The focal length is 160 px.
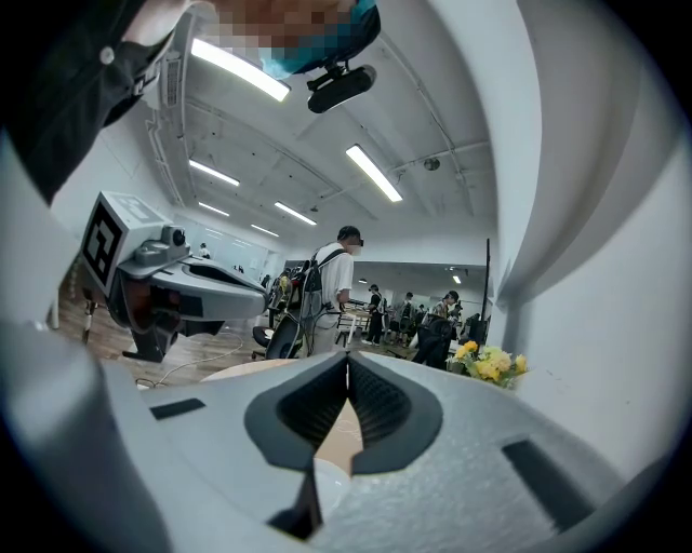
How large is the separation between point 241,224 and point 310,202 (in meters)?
2.948

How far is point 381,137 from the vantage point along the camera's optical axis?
1792 mm

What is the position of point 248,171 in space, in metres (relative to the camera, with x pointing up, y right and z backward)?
(2.825, -2.771, -3.680)

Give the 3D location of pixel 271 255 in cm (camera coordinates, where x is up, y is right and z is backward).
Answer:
(67.4, -290.1, -585.8)

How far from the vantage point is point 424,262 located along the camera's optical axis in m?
3.179

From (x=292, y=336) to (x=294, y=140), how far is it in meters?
3.105

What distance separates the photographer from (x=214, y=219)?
4.965 metres

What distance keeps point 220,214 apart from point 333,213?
14.402ft

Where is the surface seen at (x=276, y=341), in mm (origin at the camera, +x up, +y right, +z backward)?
(-539, -565, -1167)

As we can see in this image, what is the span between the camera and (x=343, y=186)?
3435 millimetres

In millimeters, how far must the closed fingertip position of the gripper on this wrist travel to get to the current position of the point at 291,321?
1213

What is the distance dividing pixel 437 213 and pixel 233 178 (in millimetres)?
4547

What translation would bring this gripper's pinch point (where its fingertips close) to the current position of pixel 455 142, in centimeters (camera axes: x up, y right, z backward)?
(156.9, 124.4, -127.4)

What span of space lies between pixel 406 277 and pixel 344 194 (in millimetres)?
3595

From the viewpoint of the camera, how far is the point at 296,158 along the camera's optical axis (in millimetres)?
2715

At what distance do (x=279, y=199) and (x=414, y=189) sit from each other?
4.355m

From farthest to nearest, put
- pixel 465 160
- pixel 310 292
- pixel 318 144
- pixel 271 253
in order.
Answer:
1. pixel 271 253
2. pixel 318 144
3. pixel 465 160
4. pixel 310 292

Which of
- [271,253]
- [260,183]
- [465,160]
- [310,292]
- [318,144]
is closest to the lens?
[310,292]

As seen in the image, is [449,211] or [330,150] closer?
[330,150]

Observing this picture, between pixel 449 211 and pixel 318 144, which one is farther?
pixel 449 211

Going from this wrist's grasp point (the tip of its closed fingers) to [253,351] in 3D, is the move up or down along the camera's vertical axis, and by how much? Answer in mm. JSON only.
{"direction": "down", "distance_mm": 995}

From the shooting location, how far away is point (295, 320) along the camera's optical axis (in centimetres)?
116.6

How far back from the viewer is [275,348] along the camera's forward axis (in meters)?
1.155

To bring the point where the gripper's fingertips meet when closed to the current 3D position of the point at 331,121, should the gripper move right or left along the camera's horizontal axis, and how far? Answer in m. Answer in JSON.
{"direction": "left", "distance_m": 0.238}

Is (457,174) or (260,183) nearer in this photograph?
(457,174)

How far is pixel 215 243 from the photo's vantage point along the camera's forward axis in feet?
16.281

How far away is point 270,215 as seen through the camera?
583.4 centimetres
